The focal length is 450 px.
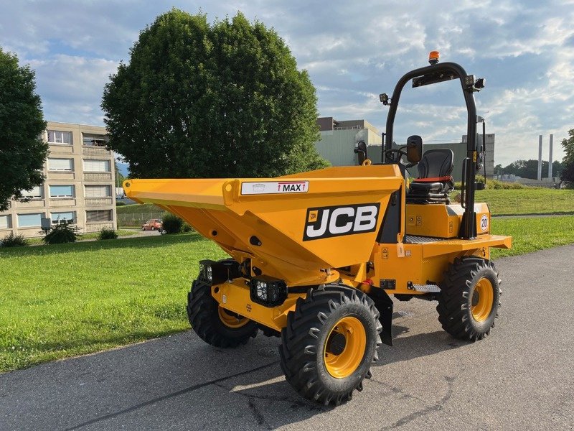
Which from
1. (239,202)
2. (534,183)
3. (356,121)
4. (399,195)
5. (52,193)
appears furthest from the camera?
(534,183)

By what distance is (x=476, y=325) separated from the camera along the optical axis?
16.1ft

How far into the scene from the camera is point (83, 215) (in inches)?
2002

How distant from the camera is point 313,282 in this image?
12.6 ft

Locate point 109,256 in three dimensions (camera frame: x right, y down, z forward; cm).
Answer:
(-516, 118, 1314)

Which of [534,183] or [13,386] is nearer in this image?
[13,386]

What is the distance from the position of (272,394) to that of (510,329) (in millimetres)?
3236

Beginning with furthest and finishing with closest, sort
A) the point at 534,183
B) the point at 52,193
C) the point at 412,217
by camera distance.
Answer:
the point at 534,183 → the point at 52,193 → the point at 412,217

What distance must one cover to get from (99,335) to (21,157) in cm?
1592

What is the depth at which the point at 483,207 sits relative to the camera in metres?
5.50

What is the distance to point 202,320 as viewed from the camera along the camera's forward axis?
4.55 m

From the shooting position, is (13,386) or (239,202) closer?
(239,202)

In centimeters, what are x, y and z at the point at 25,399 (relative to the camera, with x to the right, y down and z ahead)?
(-210, 148, 363)

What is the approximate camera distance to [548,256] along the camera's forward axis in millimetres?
10695

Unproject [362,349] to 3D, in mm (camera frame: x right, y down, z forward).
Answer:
(628, 1111, 3752)

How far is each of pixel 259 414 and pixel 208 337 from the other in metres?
1.36

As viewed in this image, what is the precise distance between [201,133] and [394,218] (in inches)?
512

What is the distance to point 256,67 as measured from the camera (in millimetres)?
16984

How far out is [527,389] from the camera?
376cm

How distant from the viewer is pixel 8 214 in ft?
144

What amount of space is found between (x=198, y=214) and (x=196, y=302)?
3.85ft

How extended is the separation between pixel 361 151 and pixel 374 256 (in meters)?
1.56

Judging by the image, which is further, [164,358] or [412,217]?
[412,217]
